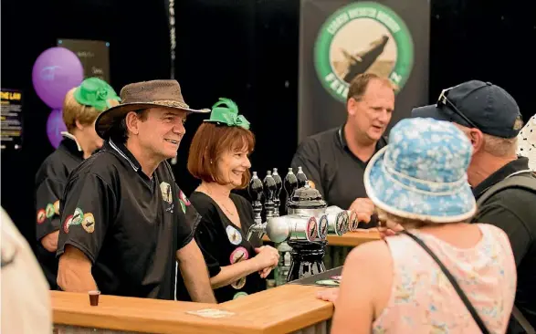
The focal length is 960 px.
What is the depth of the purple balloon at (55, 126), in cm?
730.9
